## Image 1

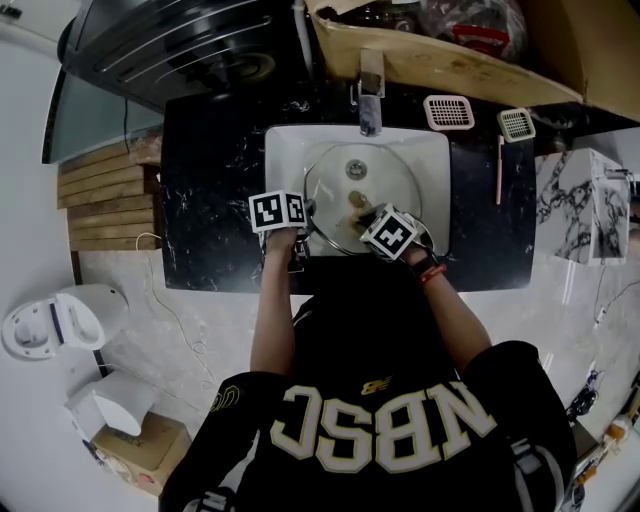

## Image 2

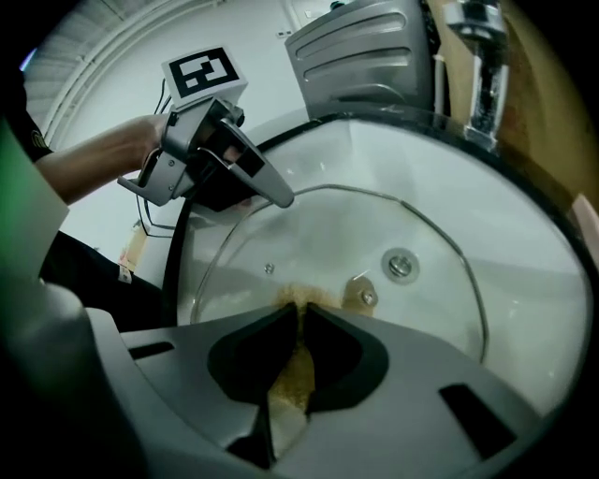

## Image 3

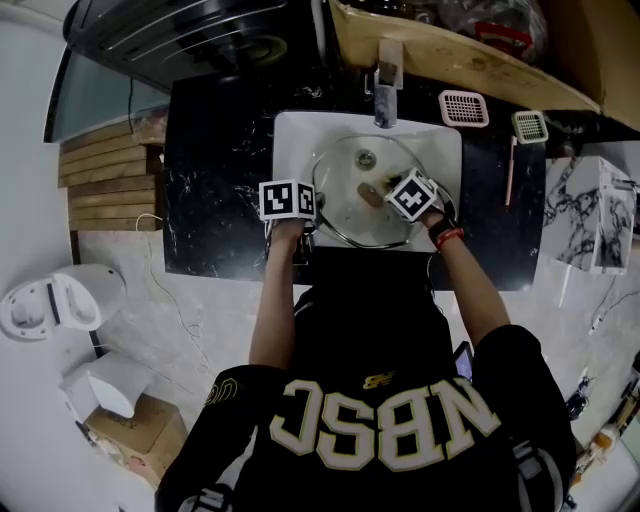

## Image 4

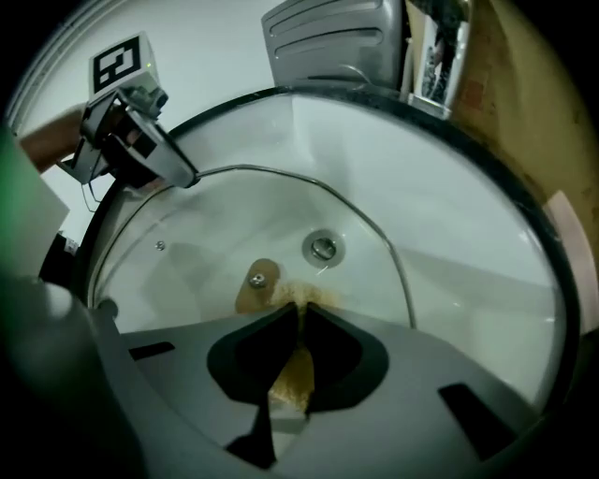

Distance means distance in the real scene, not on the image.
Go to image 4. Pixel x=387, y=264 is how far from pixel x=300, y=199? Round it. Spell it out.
sixteen centimetres

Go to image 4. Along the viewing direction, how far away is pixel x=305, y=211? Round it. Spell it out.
twenty-two centimetres

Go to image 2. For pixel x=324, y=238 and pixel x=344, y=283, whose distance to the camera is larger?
pixel x=324, y=238

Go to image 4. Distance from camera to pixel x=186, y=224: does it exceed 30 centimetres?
no

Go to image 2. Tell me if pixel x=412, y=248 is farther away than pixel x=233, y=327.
yes

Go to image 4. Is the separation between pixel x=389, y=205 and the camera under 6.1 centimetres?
no

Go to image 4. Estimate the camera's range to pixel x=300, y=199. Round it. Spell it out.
twenty-two centimetres

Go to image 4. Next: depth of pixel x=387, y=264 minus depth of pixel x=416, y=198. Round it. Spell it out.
four centimetres

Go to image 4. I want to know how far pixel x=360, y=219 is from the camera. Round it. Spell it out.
twenty centimetres

